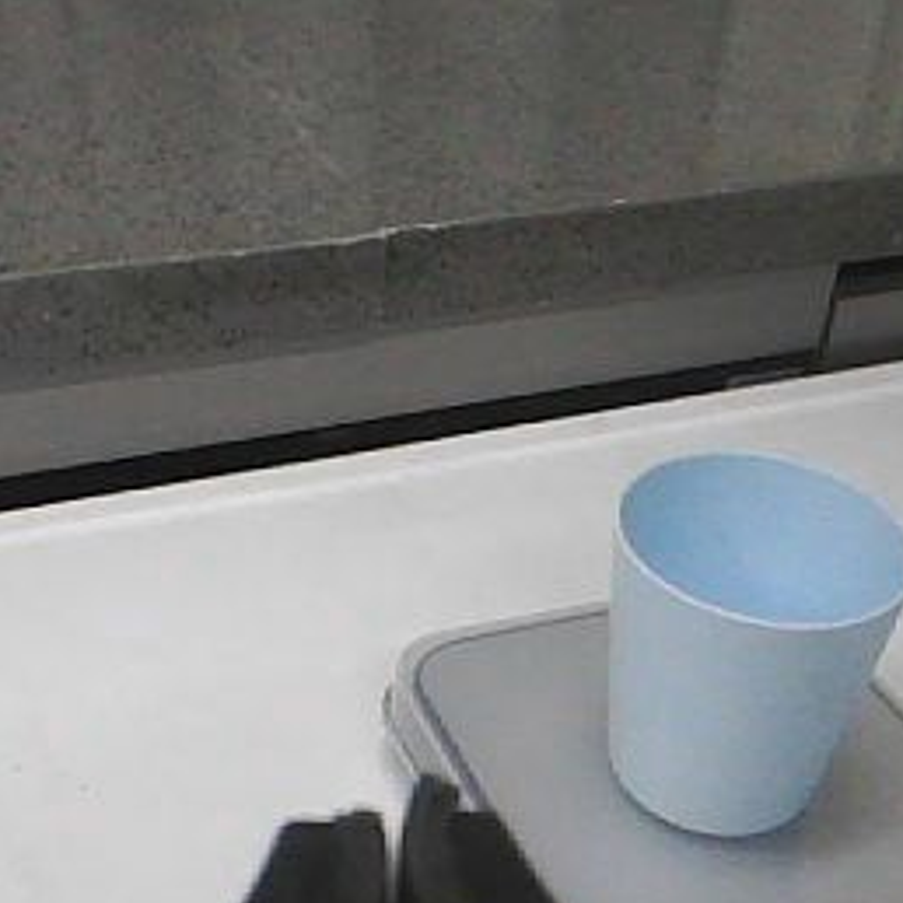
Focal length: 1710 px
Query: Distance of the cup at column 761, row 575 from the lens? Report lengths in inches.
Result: 18.2 in
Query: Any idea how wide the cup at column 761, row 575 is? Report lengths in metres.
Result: 0.067 m
